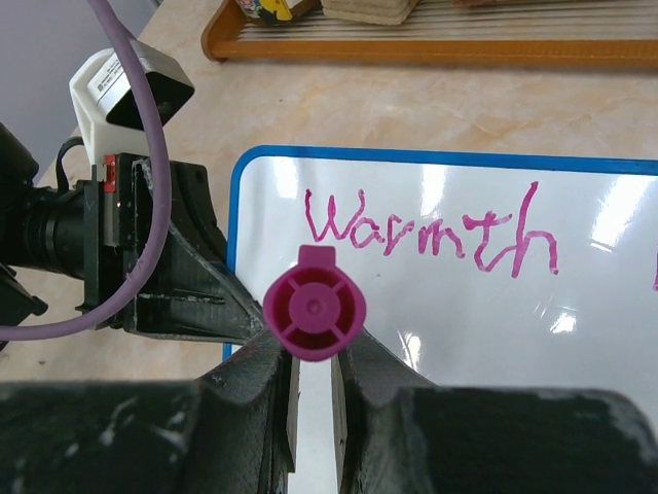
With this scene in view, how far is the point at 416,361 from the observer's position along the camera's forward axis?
0.193 metres

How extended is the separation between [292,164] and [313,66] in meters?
0.303

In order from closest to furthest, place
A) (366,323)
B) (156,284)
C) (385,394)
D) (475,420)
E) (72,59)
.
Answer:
(475,420) → (385,394) → (366,323) → (156,284) → (72,59)

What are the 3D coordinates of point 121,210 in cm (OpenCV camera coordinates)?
(-11.0, -2.1, 21.2)

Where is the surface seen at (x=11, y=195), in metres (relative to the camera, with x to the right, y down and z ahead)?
(-0.182, -0.032, 0.229)

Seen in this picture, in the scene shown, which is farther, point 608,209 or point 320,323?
point 608,209

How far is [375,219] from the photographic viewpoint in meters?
0.192

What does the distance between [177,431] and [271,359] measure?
0.057m

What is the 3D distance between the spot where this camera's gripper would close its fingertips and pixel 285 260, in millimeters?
70

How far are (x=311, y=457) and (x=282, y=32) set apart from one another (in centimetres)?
46.8

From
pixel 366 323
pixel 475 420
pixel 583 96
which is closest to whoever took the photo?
pixel 475 420

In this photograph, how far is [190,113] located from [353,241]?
39.3 centimetres

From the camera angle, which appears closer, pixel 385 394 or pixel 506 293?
pixel 385 394

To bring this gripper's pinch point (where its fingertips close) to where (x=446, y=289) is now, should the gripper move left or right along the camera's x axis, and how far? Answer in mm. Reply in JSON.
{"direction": "right", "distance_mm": 57}

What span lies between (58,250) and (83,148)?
0.390 metres

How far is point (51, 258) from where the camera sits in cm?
23.8

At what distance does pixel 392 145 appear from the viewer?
1.225ft

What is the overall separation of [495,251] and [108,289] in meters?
0.201

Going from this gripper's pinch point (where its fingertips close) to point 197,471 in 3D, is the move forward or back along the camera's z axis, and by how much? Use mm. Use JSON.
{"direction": "back", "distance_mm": 111}

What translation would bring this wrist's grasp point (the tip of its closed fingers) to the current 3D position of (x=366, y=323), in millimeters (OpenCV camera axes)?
(22, 16, 52)

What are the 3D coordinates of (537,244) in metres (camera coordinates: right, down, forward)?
(0.086, -0.003, 0.166)

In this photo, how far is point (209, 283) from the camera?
0.223 m

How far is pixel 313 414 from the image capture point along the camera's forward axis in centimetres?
22.8

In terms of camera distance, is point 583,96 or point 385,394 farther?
point 583,96

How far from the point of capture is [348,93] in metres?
0.422

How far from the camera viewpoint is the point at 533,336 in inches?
6.61

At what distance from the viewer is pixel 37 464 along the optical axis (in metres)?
0.030
